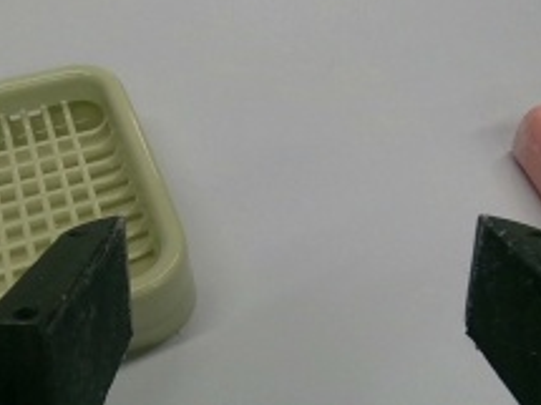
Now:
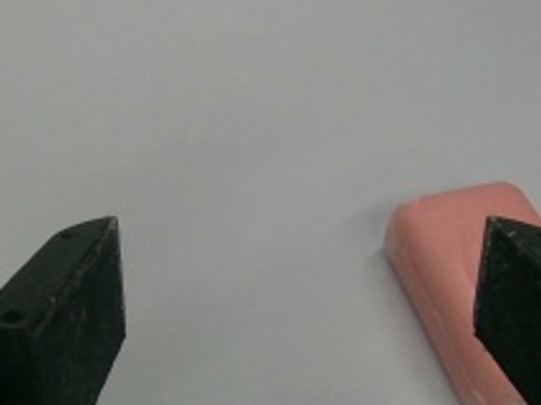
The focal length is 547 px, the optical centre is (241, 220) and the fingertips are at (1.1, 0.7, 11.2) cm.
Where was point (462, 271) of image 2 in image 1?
out of view
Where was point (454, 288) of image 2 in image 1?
out of view
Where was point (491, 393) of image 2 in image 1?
out of view
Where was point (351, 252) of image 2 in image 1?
[480, 156]
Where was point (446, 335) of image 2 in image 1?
out of view
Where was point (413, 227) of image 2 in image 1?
out of view
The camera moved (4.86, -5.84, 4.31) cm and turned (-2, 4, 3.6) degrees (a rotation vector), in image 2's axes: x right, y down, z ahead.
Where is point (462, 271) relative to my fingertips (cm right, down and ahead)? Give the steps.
Match in image 1: out of view, so can't triangulate
Estimated depth ≈ 18.1 cm
Right of the camera = (x - centre x) × depth / focal length = (462 - 241) × 18.1 / 547 = 7.3 cm
Down from the camera = (y - centre y) × depth / focal length = (271 - 220) × 18.1 / 547 = 1.7 cm
Offset = (right, down, depth) - fingertips = (7.3, 1.7, 18.1) - (1.1, 0.7, 11.2) = (6.2, 1.0, 6.9) cm
Would the fingertips close on that exact spot? no
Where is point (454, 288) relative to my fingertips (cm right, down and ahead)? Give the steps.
Match in image 1: out of view, so can't triangulate
Estimated depth ≈ 17.8 cm
Right of the camera = (x - centre x) × depth / focal length = (454 - 241) × 17.8 / 547 = 6.9 cm
Down from the camera = (y - centre y) × depth / focal length = (288 - 220) × 17.8 / 547 = 2.2 cm
Offset = (right, down, depth) - fingertips = (6.9, 2.2, 17.8) - (1.1, 0.7, 11.2) = (5.8, 1.5, 6.6) cm
Would the fingertips close on that exact spot? no
